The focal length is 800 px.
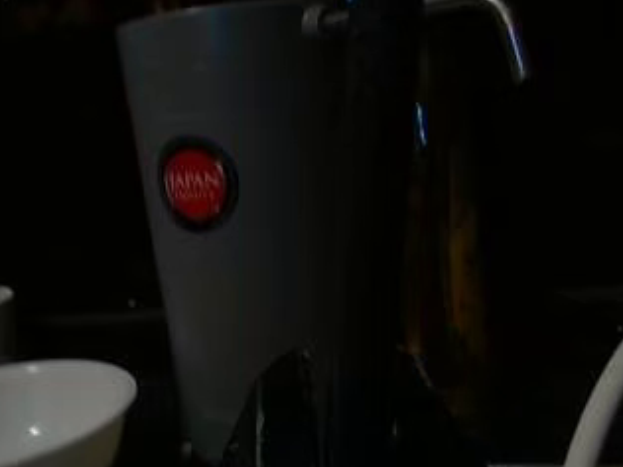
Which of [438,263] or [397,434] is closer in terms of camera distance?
[397,434]

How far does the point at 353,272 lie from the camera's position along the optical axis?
0.233ft

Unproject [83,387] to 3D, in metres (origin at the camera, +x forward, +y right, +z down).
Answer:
(0.458, -0.135, 0.090)

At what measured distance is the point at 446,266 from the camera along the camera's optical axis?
1.469ft

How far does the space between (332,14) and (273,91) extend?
0.154ft

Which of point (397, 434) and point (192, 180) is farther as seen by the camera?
point (192, 180)

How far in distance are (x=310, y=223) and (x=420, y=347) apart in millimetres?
105

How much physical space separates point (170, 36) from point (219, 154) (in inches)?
2.46

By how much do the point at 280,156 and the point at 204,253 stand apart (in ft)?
0.210

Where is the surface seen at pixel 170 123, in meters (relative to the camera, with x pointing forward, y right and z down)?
(0.400, -0.072, -0.057)

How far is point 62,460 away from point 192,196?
14.3cm

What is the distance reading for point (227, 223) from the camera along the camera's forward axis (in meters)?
0.400

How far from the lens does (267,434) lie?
79 mm

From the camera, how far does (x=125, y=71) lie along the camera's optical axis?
41.9cm

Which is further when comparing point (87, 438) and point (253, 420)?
point (87, 438)

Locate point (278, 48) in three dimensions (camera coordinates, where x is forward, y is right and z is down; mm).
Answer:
(388, -17, -91)

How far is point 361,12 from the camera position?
0.224 feet

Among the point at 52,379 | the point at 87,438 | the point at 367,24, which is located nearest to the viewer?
the point at 367,24

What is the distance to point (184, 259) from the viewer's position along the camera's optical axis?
1.365ft

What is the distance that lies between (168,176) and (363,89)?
1.136 feet

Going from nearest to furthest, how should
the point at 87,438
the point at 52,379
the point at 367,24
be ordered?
1. the point at 367,24
2. the point at 87,438
3. the point at 52,379

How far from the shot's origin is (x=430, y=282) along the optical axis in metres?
0.448

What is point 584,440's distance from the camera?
303 millimetres
